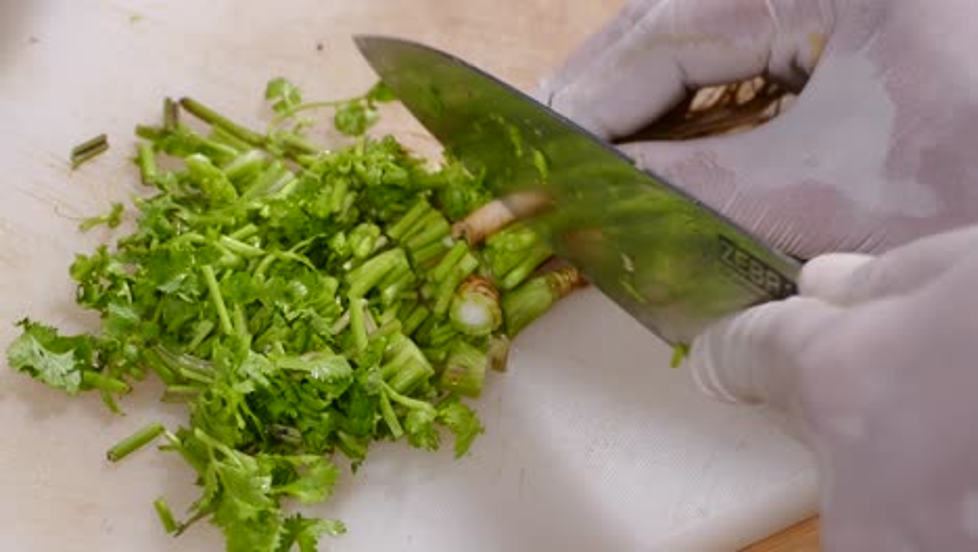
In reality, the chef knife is 4.1 centimetres wide.
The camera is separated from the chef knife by 65.9 centimetres.
